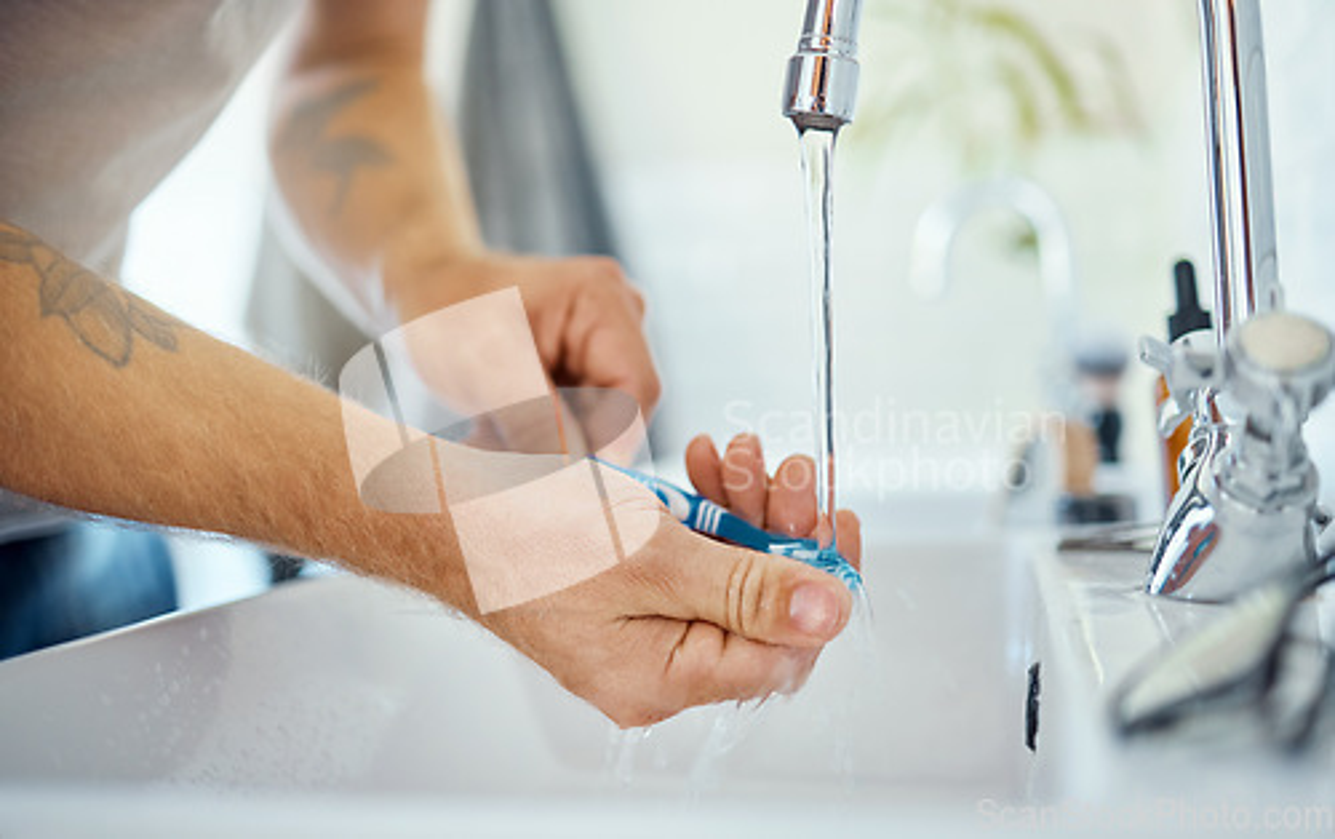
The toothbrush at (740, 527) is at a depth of 26 inches.
